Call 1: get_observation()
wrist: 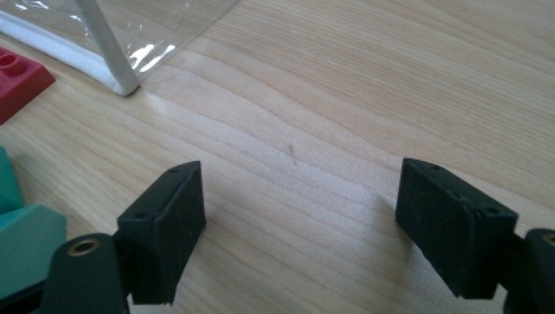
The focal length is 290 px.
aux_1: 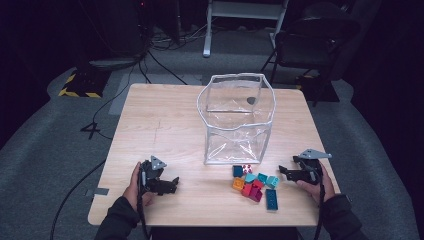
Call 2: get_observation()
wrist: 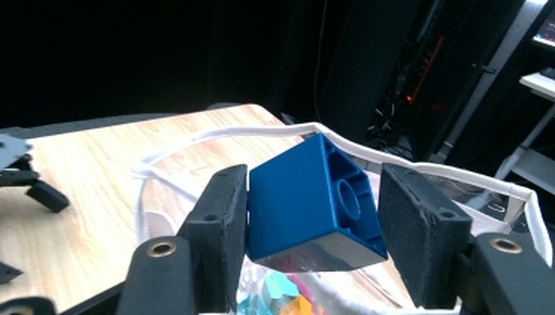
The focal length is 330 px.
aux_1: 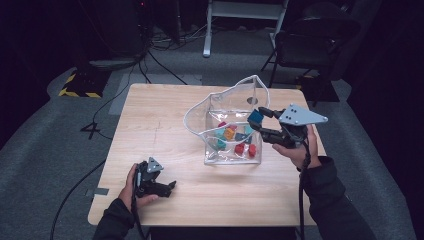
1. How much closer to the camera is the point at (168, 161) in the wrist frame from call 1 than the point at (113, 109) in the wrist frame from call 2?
1234 mm.
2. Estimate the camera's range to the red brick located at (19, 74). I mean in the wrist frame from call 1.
Roughly 125 mm.
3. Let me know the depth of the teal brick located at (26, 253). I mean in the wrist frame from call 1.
Roughly 72 mm.
